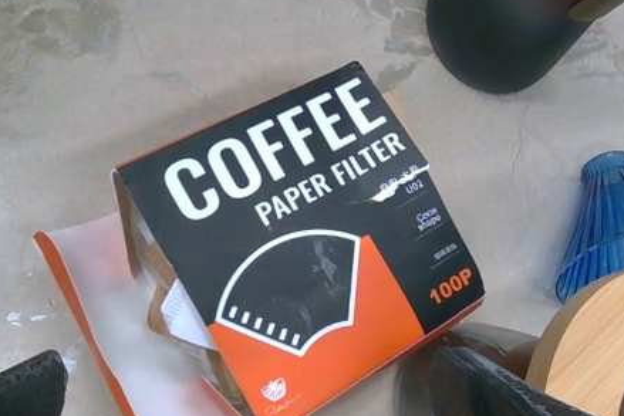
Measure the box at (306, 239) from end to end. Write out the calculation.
Real span ≈ 17.9 cm
Endpoints: (97, 358), (428, 171)
Apparent span = √((428 − 97)² + (358 − 171)²) = 380 px
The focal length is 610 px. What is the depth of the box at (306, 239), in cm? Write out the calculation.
Depth = focal length × real span ÷ apparent span = 610 × 17.9 ÷ 380 = 28.7 cm
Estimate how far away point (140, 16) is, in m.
0.325
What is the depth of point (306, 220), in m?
0.275
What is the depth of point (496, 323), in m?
0.355
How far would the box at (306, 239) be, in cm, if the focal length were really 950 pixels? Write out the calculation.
Depth = focal length × real span ÷ apparent span = 950 × 17.9 ÷ 380 = 44.8 cm
